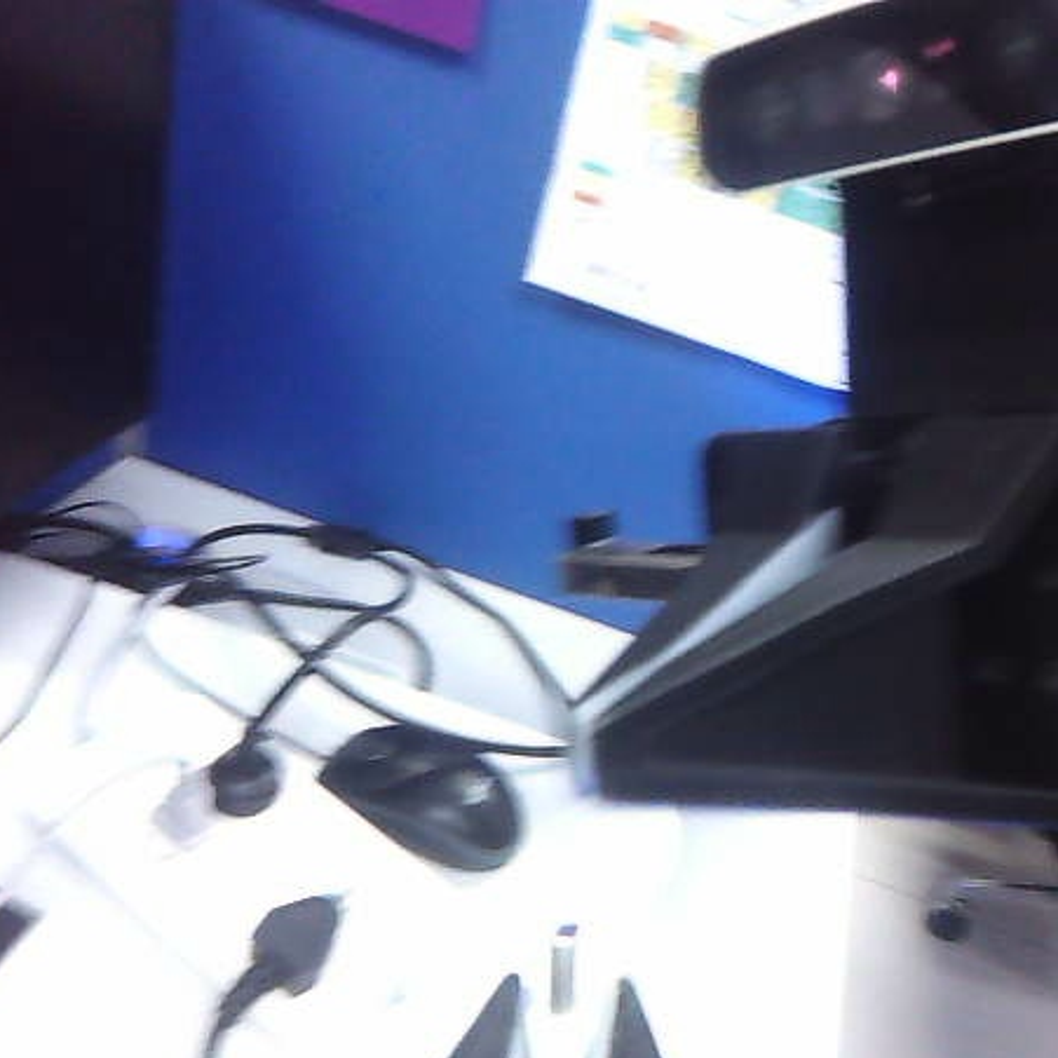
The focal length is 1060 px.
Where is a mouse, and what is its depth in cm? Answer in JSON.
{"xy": [423, 784], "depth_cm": 52.6}
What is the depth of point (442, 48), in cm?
61.5
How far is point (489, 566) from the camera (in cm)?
80.4
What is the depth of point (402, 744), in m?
0.544
